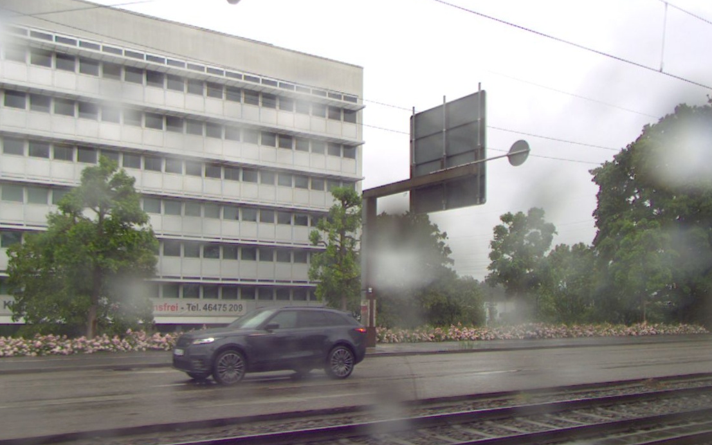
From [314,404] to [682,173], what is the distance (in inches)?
1938

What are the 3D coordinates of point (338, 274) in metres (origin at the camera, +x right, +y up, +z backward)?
(-0.81, -2.21, -27.73)

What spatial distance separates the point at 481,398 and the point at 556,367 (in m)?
6.09

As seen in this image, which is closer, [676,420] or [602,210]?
[676,420]

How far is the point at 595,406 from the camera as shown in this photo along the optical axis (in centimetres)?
1094

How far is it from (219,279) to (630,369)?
42353 millimetres

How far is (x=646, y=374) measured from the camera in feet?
47.2

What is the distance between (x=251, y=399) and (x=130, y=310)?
25983 mm

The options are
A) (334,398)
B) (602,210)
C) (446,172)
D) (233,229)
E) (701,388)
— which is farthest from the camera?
(233,229)

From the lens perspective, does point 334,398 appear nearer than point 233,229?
Yes

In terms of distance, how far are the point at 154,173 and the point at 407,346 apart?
35.5 m

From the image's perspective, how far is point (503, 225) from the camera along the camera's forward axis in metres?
35.6

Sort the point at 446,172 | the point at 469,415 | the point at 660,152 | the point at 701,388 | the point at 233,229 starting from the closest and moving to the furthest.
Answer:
the point at 469,415, the point at 701,388, the point at 446,172, the point at 660,152, the point at 233,229

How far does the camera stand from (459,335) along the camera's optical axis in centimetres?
2526

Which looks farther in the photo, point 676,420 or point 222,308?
point 222,308

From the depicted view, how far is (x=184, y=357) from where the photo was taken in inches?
525

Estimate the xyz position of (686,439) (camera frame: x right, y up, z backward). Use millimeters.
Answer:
(4194, -2683, -8401)

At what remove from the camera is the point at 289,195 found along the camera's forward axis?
59689 millimetres

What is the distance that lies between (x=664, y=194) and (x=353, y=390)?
3973 cm

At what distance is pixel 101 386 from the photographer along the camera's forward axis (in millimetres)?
11879

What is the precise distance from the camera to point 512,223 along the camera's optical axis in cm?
3579

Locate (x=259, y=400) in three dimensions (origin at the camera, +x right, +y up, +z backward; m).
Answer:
(-1.63, -2.88, -10.34)

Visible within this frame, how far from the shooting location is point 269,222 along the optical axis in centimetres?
5825
